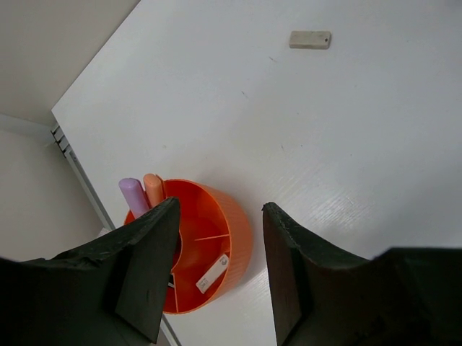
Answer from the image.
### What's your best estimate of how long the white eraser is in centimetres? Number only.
5.7

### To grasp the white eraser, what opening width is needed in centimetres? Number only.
2.5

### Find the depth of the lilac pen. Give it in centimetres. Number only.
31.3

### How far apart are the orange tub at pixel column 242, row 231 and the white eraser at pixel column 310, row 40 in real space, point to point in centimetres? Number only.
27.4

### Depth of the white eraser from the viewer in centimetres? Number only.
38.5

